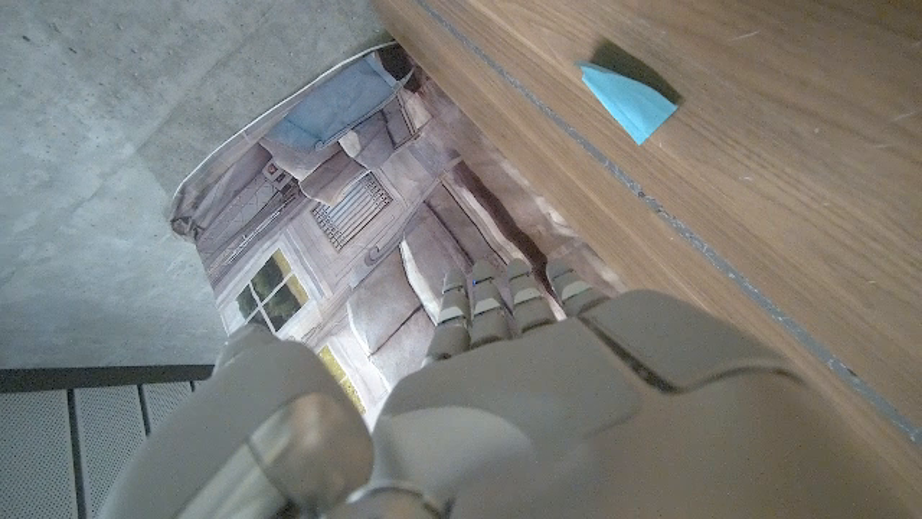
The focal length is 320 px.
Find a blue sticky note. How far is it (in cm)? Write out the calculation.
Location: (638, 107)
Edges: (598, 66), (659, 126)
Span in the image = sqrt((659 - 598)**2 + (126 - 66)**2) = 86 px
Real span ~ 6.5 cm
Depth = focal length * real span / span in the image = 320 * 6.5 / 86 = 24.2 cm
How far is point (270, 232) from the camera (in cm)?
86.6
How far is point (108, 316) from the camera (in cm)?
108.1
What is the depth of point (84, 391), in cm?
112.1
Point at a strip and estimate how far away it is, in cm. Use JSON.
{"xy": [821, 352], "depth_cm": 25.8}
